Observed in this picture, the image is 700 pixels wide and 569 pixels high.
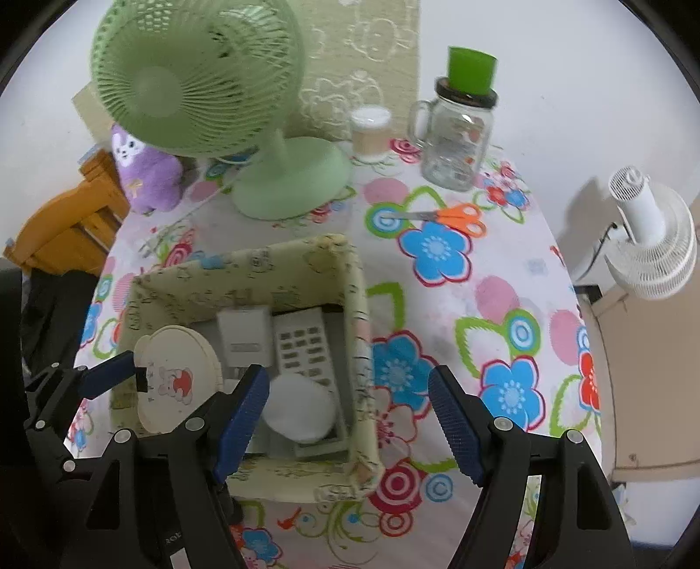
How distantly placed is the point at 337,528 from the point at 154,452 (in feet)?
0.635

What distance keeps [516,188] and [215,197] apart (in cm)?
45.3

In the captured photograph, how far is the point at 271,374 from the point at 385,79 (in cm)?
40.6

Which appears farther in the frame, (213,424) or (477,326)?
(477,326)

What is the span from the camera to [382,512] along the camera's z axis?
0.566ft

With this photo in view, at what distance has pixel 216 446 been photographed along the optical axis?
0.062 meters

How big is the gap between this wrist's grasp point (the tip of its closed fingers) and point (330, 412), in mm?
61

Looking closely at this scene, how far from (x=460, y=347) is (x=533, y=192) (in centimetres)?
48.5

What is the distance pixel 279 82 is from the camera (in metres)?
0.144

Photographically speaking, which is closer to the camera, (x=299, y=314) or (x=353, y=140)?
(x=299, y=314)

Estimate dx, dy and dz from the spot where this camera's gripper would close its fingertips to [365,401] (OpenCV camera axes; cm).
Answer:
(0.8, 1.4, -0.3)

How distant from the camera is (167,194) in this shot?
34.0 centimetres

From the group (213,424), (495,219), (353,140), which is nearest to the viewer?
(213,424)

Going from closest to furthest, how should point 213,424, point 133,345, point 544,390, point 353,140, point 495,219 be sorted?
point 213,424
point 133,345
point 544,390
point 495,219
point 353,140

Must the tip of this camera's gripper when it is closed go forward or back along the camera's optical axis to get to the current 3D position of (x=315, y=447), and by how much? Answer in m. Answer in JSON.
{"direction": "forward", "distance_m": 0.050}

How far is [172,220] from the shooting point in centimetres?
34.8

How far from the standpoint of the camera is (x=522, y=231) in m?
0.281

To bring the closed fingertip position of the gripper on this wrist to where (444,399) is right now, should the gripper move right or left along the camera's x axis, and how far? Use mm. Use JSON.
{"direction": "right", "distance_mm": 34}

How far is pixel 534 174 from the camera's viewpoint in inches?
16.56

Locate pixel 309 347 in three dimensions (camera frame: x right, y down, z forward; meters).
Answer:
(-0.030, 0.038, 0.212)

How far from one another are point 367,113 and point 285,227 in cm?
19.2

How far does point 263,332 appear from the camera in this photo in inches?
7.66

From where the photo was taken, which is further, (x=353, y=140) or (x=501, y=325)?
(x=353, y=140)

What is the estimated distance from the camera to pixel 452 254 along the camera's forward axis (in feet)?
0.895

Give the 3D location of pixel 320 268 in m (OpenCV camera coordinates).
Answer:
(-0.019, -0.022, 0.186)

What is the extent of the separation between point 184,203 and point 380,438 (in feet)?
1.421

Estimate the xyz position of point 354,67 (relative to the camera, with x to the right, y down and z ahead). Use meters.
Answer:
(0.009, -0.327, 0.275)
